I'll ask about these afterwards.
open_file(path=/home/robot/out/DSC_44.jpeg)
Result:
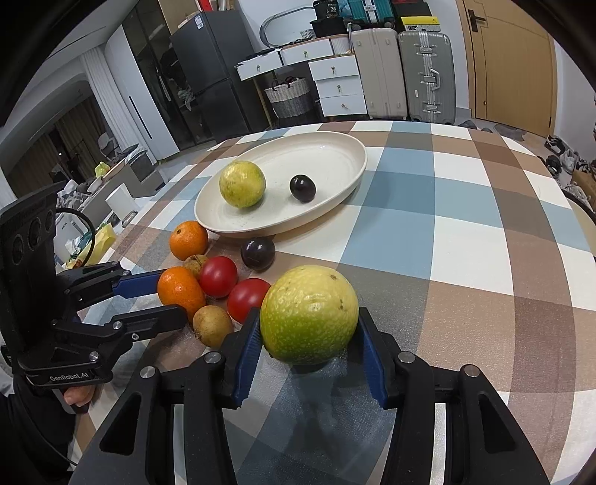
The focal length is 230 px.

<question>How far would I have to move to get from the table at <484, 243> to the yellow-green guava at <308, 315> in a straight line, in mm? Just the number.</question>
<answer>147</answer>
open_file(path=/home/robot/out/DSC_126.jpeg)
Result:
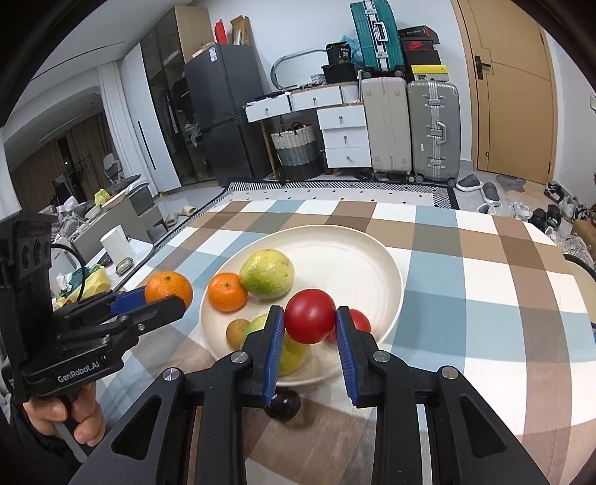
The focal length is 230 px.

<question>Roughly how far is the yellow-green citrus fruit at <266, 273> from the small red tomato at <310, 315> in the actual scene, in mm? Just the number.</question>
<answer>97</answer>
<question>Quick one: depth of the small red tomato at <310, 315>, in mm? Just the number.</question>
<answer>114</answer>
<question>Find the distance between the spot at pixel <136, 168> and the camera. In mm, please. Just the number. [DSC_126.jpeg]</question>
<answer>2485</answer>
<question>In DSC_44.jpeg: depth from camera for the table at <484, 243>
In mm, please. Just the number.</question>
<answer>138</answer>
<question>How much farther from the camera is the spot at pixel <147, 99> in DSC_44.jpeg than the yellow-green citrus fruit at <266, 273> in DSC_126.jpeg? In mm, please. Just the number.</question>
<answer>1591</answer>
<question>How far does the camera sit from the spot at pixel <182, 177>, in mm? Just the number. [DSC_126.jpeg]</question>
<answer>2548</answer>
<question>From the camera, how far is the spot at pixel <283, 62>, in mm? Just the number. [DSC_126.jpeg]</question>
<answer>1509</answer>
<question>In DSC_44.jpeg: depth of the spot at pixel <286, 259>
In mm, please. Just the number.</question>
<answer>180</answer>
